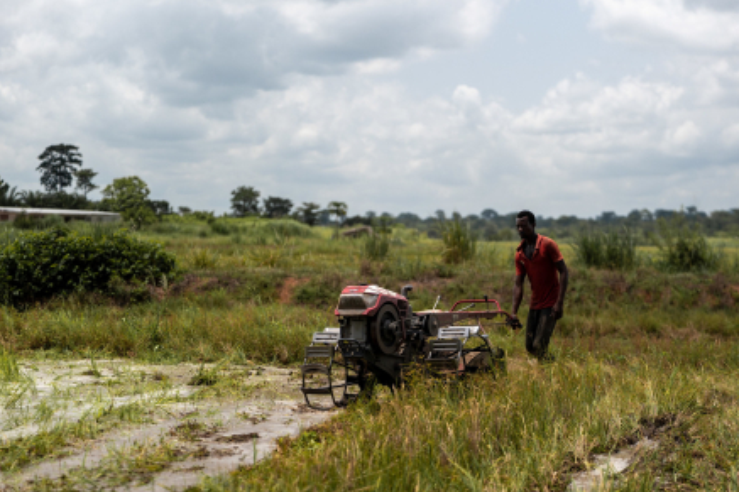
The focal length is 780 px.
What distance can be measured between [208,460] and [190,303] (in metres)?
9.18

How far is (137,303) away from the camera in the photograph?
14.3m

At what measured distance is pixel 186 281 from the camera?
15918mm

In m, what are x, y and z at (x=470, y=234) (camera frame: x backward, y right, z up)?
(-20.20, 2.65, 0.30)

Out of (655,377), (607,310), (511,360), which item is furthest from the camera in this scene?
(607,310)

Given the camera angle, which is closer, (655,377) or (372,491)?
(372,491)

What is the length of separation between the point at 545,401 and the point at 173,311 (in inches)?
325

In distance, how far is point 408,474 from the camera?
4.49m

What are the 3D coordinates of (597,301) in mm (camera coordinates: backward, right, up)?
(-15571, 4622, -1132)

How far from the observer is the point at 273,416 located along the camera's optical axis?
22.2 ft

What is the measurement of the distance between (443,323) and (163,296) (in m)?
8.91

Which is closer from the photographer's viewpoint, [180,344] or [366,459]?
[366,459]

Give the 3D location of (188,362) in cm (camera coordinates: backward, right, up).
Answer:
(-967, -223, -145)

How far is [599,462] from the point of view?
5.18 meters

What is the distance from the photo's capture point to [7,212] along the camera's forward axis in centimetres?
5540

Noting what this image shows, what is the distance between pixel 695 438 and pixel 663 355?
481cm

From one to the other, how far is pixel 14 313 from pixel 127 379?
5179 mm

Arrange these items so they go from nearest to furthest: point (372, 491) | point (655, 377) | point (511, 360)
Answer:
1. point (372, 491)
2. point (655, 377)
3. point (511, 360)

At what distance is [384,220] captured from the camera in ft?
70.3

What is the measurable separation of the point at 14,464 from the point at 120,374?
3461 mm

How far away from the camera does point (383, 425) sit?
5.43 meters

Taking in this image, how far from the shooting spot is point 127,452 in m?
5.30

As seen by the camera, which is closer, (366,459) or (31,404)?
(366,459)
